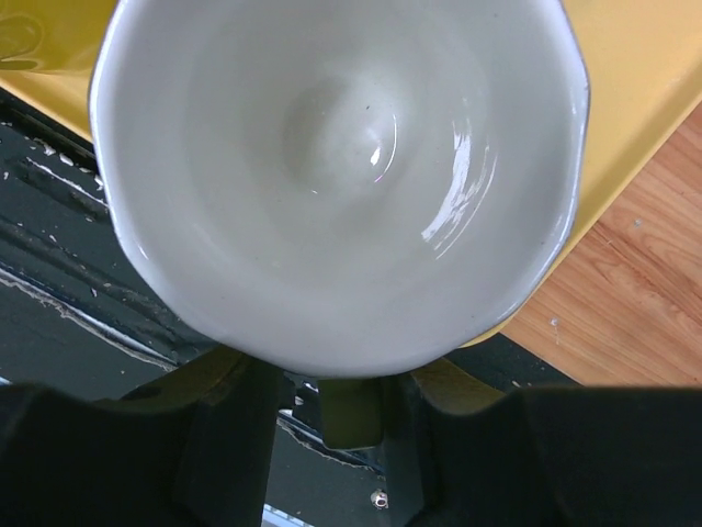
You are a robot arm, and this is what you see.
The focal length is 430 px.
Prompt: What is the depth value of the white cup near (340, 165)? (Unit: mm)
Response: 111 mm

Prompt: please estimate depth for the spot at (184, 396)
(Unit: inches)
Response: 2.8 in

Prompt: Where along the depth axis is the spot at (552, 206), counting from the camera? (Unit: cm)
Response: 8.0 cm

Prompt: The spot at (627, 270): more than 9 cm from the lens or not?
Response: yes

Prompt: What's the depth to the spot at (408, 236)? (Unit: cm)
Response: 10.0 cm

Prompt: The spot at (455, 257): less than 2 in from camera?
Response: no

